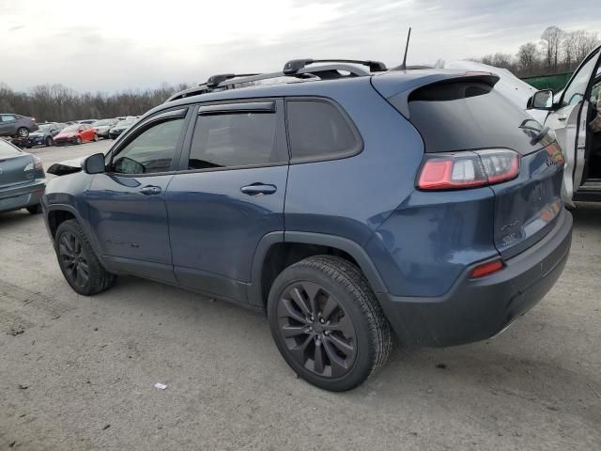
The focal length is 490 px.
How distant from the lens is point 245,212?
2955 millimetres

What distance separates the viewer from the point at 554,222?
9.25ft

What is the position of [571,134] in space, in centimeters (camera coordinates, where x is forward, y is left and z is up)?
(506, -282, 94)

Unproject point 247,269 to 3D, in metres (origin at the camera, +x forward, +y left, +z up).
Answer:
(3.06, 0.33, -0.28)

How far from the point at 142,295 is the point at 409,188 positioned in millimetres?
3109

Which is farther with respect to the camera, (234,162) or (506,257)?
(234,162)

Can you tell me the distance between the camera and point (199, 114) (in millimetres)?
3404

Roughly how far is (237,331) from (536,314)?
2204mm

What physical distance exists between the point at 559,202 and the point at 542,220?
39 cm

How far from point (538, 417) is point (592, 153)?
408 centimetres

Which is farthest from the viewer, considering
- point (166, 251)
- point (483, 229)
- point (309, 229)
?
point (166, 251)

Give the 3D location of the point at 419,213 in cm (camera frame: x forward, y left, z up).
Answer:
(229, -56, 6)

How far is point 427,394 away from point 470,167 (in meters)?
1.30

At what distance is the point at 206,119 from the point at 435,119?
1.62 m

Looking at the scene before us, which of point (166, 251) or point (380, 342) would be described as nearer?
point (380, 342)

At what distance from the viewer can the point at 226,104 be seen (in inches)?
128

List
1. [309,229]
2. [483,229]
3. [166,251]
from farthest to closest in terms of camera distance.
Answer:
1. [166,251]
2. [309,229]
3. [483,229]

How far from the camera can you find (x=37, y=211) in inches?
345

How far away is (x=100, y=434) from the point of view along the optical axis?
8.57 feet

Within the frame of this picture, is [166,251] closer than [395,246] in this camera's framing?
No

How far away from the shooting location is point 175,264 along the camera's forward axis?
357cm

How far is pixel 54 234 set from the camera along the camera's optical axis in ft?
15.7

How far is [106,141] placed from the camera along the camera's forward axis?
119 feet
